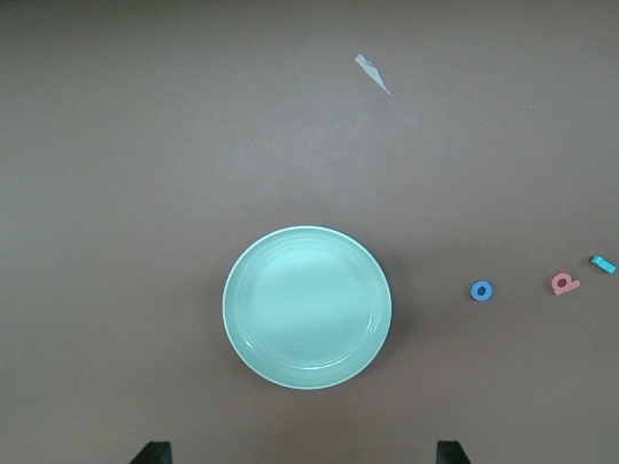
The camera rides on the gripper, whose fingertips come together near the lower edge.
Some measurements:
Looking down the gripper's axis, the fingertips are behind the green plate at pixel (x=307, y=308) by 382 mm.
